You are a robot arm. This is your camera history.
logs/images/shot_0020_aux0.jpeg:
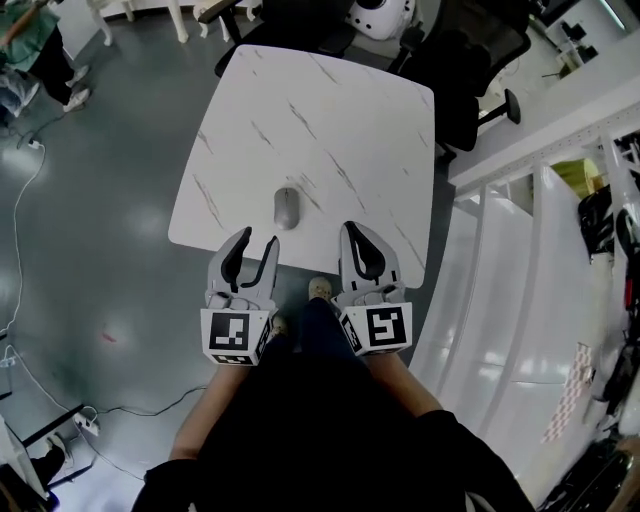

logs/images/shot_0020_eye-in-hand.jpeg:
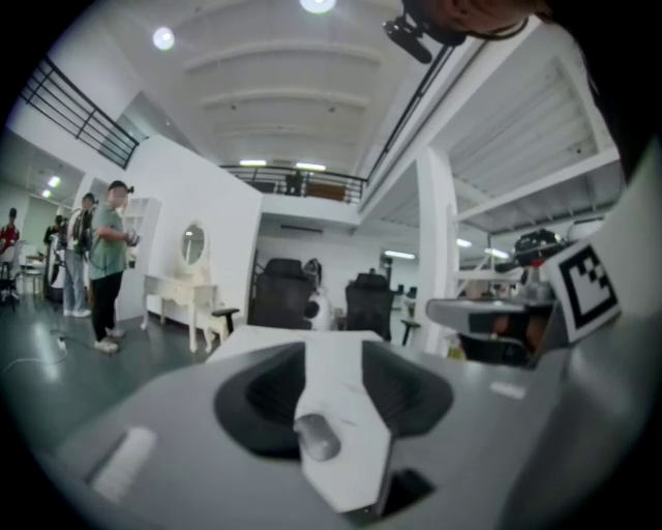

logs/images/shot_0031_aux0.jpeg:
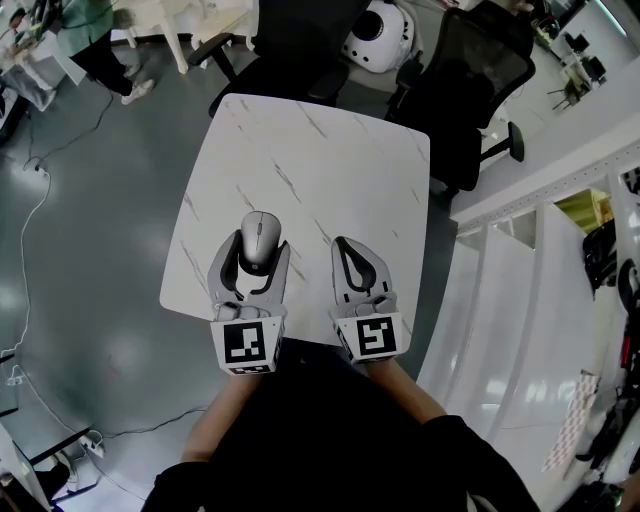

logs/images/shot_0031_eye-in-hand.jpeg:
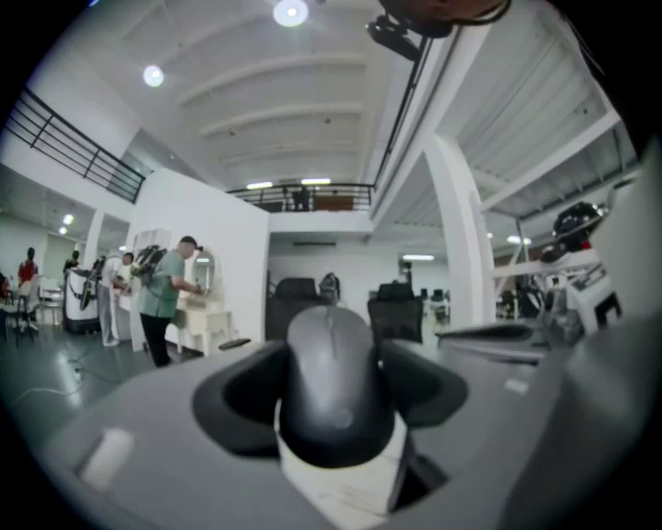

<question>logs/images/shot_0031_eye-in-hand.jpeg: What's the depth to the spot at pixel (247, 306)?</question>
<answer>approx. 1.68 m</answer>
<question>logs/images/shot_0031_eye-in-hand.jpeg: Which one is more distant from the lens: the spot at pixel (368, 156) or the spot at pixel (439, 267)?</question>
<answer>the spot at pixel (439, 267)</answer>
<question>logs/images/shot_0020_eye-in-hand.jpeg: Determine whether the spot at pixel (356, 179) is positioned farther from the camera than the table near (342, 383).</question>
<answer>yep</answer>
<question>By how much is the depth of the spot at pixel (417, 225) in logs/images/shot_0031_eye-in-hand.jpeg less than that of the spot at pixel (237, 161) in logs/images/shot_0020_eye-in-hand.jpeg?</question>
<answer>2.19 m</answer>
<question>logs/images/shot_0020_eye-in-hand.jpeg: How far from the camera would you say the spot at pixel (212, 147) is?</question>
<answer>approx. 4.07 m</answer>
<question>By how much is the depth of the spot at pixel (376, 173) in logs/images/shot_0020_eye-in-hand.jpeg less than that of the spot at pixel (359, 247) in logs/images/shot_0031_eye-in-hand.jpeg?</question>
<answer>2.13 m</answer>
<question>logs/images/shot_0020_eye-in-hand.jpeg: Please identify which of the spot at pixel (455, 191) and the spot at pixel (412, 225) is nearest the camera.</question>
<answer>the spot at pixel (455, 191)</answer>
